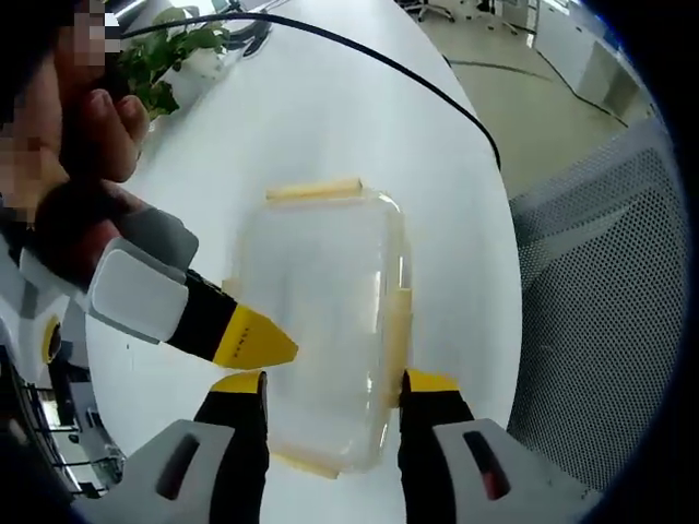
Query: Verify: the surface at (x=214, y=98) has smaller depth from the camera than the surface at (x=443, y=84).
Result: no
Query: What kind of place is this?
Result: an office or lab
Query: Given the surface at (x=178, y=204) and the white table at (x=327, y=121), return the one farther from the camera. Answer in a sentence.
Result: The surface at (x=178, y=204) lies farther out.
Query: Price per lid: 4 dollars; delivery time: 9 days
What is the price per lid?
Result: 4 dollars
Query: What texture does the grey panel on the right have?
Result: a fine mesh
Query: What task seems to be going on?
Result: A gripper is reaching for a clear, box-like container with tan clips on its sides.
